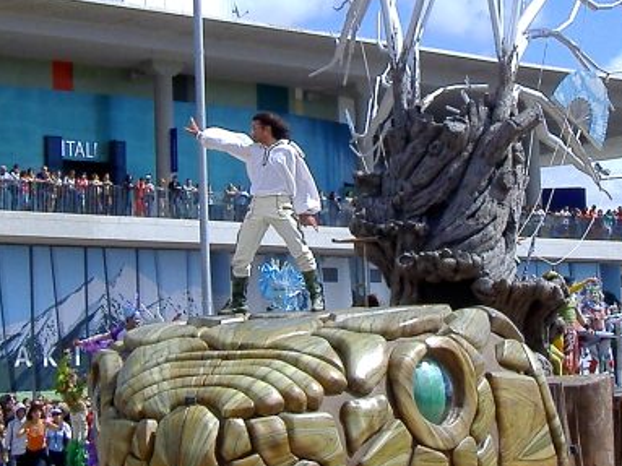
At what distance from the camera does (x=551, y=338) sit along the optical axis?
1700 centimetres

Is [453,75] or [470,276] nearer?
[470,276]

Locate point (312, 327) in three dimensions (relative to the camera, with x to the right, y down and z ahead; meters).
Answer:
(0.01, 0.69, 10.91)

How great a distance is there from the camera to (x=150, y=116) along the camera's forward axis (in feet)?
135

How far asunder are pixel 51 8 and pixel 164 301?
25.6 feet

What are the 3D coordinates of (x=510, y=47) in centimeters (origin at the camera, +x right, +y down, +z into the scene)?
(251, -233, 1892)

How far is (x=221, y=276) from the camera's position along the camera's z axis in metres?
39.0

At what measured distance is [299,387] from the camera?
10053 millimetres

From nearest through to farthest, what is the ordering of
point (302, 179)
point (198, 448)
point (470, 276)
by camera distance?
point (198, 448) → point (302, 179) → point (470, 276)

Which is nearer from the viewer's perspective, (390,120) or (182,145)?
(390,120)

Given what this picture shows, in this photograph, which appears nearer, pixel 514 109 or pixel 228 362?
pixel 228 362

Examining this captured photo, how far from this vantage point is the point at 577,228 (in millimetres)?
43125

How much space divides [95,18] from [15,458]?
660 inches

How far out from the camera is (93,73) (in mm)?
40408

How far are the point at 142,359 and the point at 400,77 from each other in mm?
8602

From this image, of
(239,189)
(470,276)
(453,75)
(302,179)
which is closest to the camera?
(302,179)

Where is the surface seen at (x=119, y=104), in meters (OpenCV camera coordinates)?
(-5.24, -3.51, 40.70)

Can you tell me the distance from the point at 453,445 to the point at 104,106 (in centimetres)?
3085

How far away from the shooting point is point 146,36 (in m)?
38.5

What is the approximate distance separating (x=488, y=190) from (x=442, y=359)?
634 cm

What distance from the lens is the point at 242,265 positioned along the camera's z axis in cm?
1367

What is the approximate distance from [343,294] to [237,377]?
31.4 m

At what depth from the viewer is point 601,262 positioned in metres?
45.7
